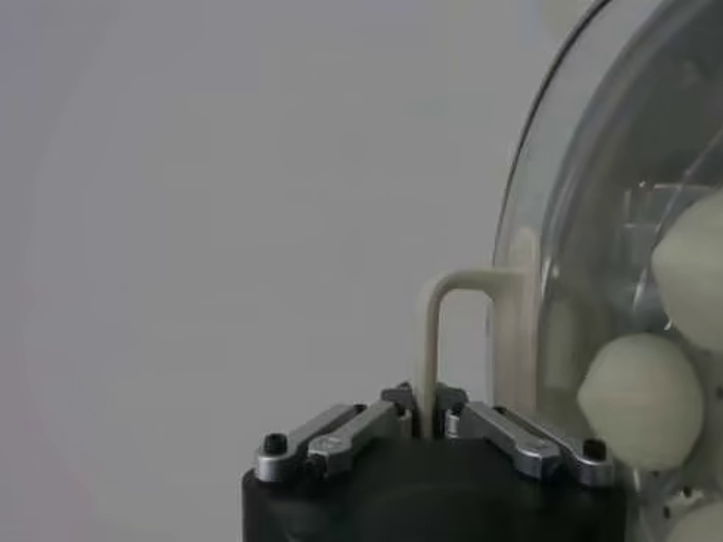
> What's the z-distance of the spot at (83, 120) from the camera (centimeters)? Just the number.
50.7
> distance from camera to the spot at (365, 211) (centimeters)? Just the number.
49.7
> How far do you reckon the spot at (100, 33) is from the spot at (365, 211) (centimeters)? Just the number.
31.1
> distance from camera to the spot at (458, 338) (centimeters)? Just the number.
52.3
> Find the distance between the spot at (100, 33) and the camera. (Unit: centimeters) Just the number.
49.5
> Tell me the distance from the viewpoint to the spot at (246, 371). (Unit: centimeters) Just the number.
52.1
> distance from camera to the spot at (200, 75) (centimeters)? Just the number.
49.2
